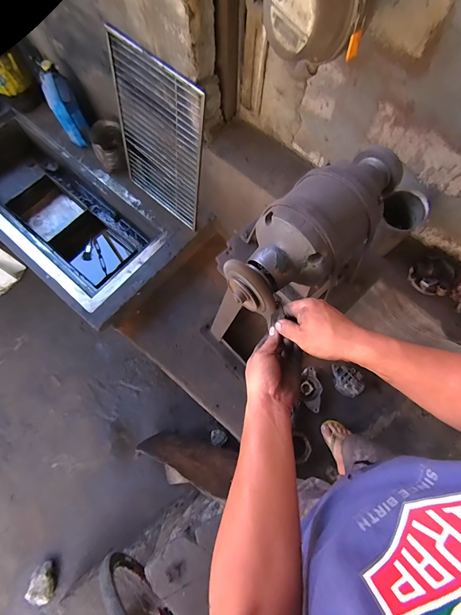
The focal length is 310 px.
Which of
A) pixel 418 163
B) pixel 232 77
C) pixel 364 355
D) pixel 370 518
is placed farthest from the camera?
pixel 232 77

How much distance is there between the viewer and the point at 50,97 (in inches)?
53.12

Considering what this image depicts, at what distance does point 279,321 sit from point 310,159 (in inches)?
32.46

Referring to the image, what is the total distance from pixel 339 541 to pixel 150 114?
130.5 centimetres

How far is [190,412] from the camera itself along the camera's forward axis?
224.8 cm

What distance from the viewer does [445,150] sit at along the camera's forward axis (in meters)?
0.77

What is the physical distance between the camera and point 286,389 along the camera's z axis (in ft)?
1.53

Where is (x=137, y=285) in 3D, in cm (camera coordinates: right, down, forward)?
(-41.8, -9.8, 139.0)

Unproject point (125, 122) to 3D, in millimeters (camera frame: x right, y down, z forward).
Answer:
(-421, -741, 1238)

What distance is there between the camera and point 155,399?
2.26 m

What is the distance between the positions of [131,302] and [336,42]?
1.15 metres

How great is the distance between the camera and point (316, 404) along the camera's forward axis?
1338mm

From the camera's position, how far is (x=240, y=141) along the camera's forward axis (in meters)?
1.12

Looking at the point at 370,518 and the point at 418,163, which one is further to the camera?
the point at 418,163

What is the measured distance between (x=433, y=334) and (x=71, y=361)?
2177mm

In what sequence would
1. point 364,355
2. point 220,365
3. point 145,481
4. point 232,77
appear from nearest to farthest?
1. point 364,355
2. point 232,77
3. point 220,365
4. point 145,481

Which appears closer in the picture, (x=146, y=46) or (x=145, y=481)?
(x=146, y=46)

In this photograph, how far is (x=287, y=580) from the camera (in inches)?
12.78

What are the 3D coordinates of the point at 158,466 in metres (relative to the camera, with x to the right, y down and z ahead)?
(-0.470, 1.042, 2.018)

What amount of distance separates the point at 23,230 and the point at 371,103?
1.50 metres

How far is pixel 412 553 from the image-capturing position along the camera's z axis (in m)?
0.26

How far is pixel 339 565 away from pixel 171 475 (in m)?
1.99

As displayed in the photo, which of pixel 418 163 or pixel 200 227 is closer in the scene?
pixel 418 163
